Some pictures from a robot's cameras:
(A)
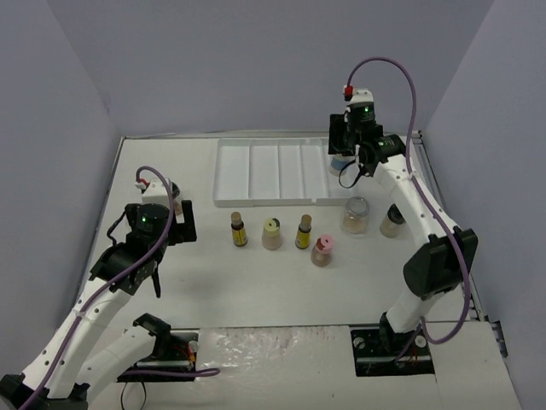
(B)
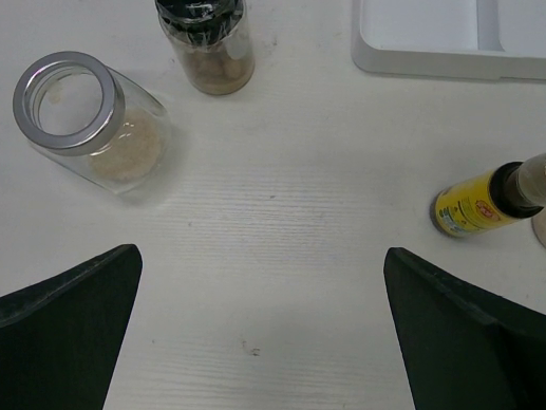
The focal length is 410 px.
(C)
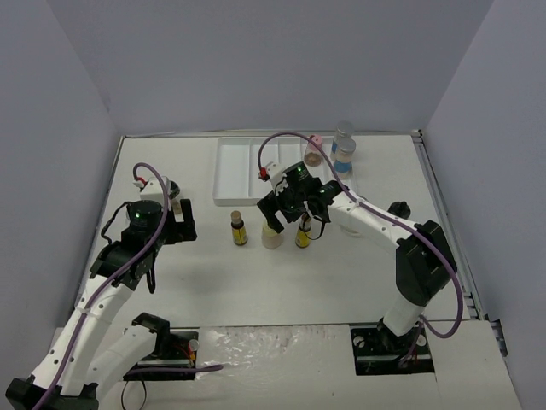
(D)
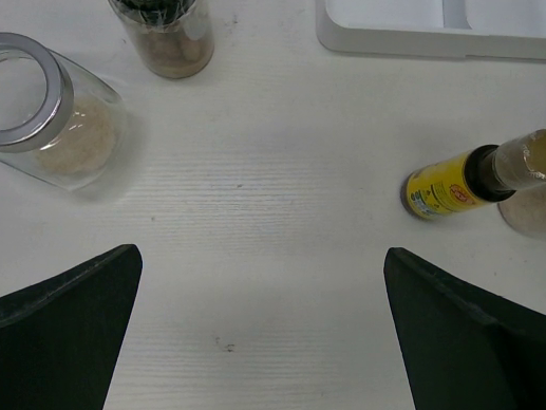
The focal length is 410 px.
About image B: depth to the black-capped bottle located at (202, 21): 27 cm
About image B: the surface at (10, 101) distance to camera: 38 cm
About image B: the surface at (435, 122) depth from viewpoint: 37 cm
